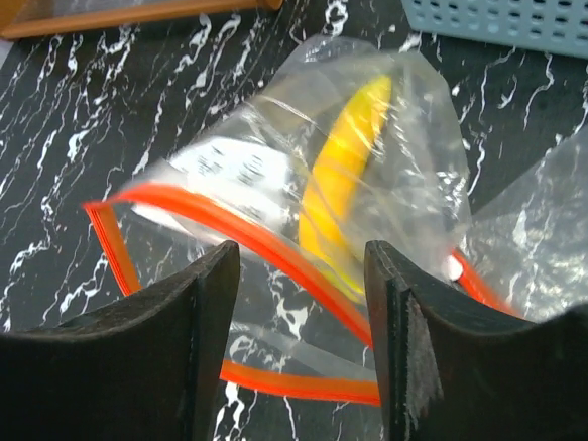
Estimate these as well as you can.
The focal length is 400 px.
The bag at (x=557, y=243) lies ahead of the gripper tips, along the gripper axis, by six centimetres.
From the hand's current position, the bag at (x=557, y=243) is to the right.
